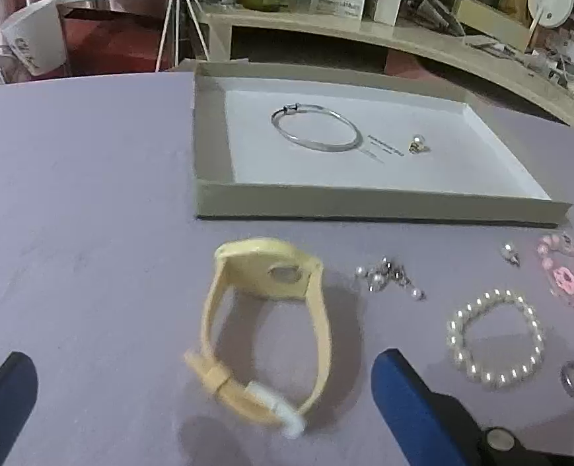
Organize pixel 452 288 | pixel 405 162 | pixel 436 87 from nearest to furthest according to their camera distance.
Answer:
pixel 452 288, pixel 405 162, pixel 436 87

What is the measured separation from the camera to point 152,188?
244 millimetres

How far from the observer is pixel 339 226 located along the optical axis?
0.805 feet

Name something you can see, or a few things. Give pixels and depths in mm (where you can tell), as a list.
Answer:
- grey tray (340, 210): 240 mm
- silver bangle (317, 129)
- yellow watch strap (267, 329): 185 mm
- pearl earring (417, 144): 332 mm

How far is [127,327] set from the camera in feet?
0.561

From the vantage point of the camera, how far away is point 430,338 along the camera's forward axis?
19.5cm

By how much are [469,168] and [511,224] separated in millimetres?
69

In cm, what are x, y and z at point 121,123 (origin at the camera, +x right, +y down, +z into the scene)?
(-13.1, -9.0, 29.9)

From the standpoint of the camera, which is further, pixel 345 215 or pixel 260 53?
pixel 260 53

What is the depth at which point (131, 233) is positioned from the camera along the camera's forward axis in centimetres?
21.4

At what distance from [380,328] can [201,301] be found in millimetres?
89

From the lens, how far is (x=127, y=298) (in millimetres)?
183

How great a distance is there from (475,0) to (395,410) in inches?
42.59

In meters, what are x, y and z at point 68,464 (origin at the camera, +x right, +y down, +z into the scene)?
(-0.079, 0.090, 0.120)

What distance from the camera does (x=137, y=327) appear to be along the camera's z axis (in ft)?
0.564

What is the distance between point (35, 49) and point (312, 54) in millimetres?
515

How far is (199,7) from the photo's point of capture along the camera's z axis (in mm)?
589

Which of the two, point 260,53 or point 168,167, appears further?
point 260,53
